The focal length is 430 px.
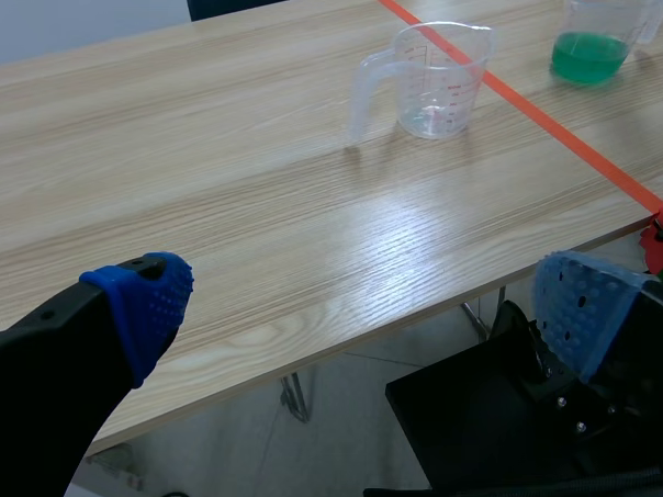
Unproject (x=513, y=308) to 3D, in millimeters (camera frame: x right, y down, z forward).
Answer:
(231, 77, 548)

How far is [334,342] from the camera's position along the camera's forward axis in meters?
0.305

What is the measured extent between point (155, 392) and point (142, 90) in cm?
40.5

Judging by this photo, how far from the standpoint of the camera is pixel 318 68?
551 mm

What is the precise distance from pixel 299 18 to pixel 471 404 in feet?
1.935

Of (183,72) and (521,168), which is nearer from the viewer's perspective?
(521,168)

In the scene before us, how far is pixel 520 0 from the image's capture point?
2.136ft

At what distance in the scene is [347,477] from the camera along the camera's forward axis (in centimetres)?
91.0

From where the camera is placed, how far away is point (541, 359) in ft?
1.660

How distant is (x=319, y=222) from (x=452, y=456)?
30.7 centimetres

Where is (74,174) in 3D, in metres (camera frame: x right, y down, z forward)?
(-0.263, -0.075, 0.437)

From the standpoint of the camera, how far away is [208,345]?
309 mm

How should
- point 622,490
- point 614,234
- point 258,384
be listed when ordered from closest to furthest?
1. point 258,384
2. point 614,234
3. point 622,490

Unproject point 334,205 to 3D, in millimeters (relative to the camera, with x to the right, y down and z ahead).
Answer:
(2, -39, 392)

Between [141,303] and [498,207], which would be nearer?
[141,303]

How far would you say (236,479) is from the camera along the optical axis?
91.7 cm

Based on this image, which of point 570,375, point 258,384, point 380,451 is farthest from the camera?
point 380,451

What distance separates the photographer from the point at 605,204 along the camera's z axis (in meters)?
0.378

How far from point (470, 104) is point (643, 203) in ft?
0.582

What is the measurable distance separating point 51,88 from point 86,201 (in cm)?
24.9

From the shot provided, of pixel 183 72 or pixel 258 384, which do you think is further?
pixel 183 72

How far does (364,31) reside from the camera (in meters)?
0.610

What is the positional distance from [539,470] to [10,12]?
0.958 meters
